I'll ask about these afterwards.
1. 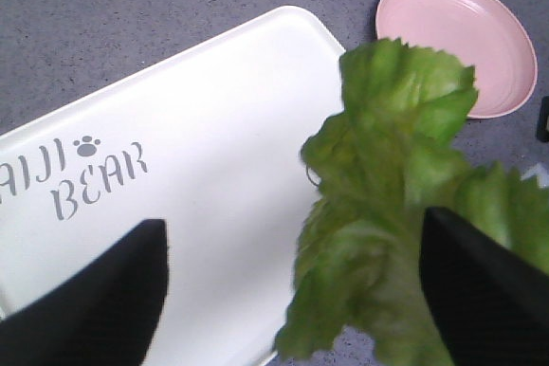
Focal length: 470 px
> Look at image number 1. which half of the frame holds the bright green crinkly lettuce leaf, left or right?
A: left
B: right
B
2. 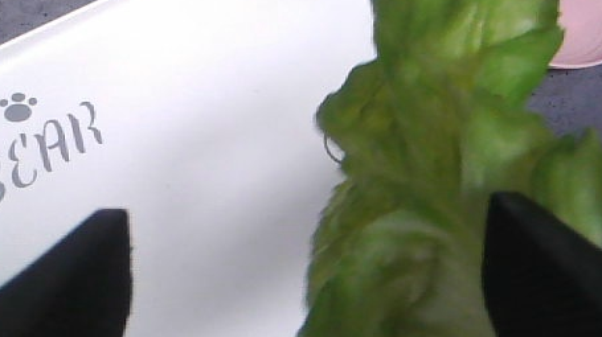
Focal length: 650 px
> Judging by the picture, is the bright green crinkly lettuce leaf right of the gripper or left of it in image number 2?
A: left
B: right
B
